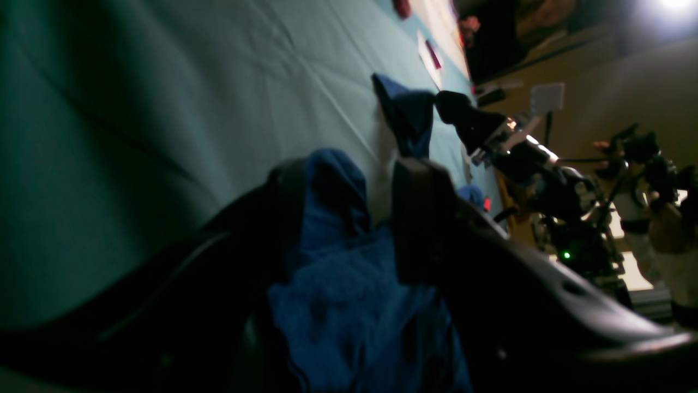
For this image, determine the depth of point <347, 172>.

24.8cm

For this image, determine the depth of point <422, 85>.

54.3cm

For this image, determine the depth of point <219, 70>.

17.6cm

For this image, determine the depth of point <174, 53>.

15.4cm

